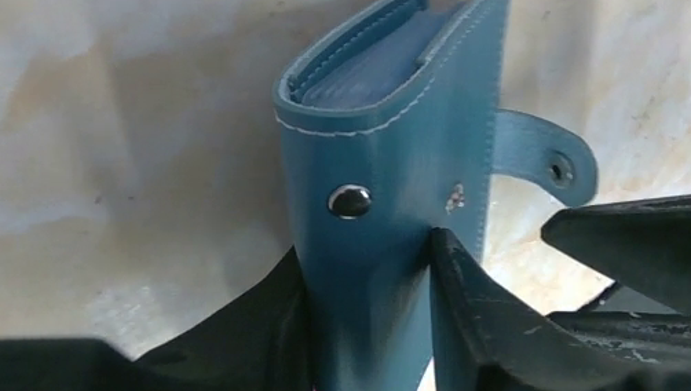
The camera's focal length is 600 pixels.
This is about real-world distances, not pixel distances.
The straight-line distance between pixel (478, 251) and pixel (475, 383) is four inches.
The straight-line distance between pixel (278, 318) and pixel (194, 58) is two inches.
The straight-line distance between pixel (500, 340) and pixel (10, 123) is three inches.
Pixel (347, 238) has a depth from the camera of four inches.
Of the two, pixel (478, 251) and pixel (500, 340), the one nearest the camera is pixel (500, 340).
